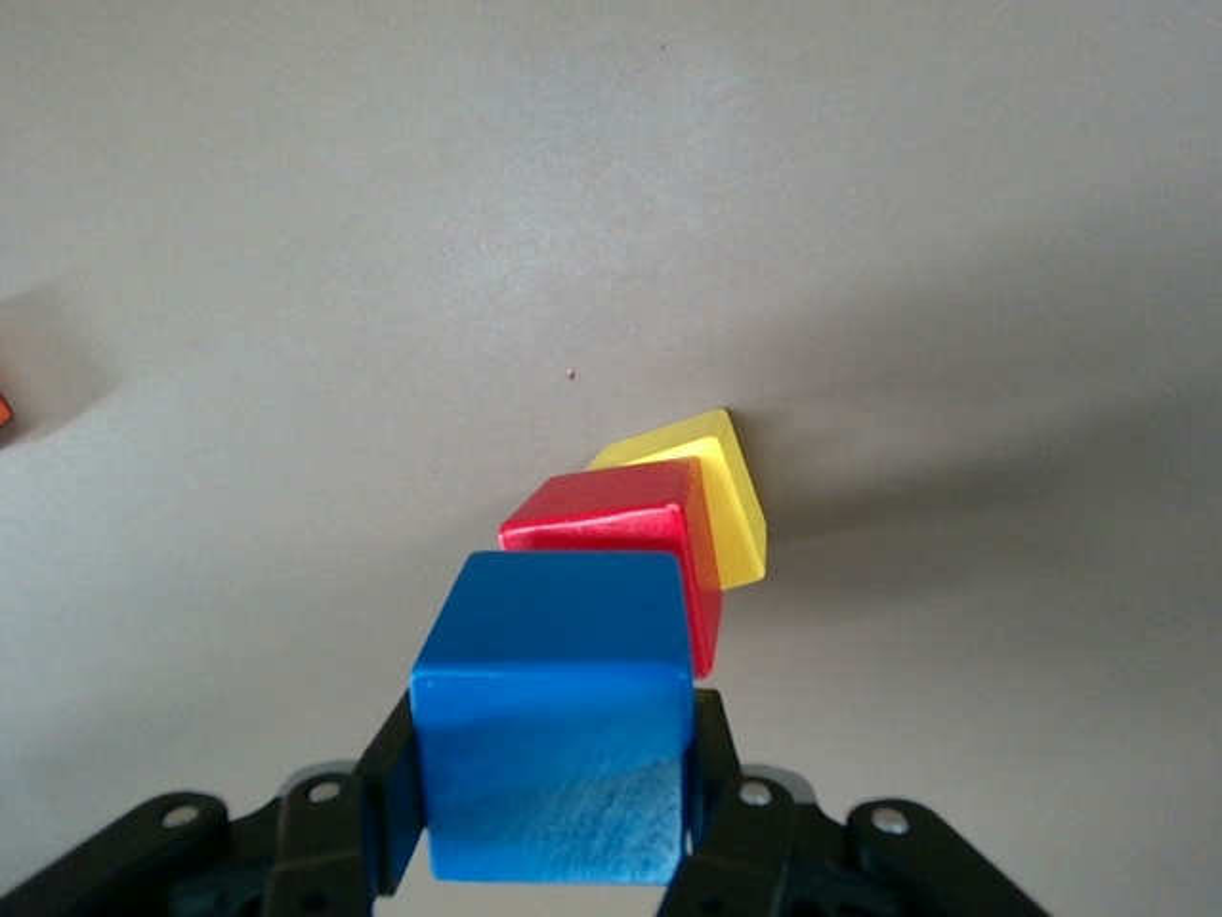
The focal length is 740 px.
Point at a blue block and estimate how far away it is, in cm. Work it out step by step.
Position in the image: (554, 696)
Opposite edges: (415, 718), (692, 718)
Apparent span = 692 - 415 = 277 px
Physical span ≈ 5.1 cm
Distance from the camera = focal length × physical span / apparent span = 740 × 5.1 / 277 = 13.6 cm
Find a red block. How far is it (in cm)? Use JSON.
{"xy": [634, 507], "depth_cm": 18.6}
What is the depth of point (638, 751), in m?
0.134
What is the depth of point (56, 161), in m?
0.296
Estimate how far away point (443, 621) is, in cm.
15.0
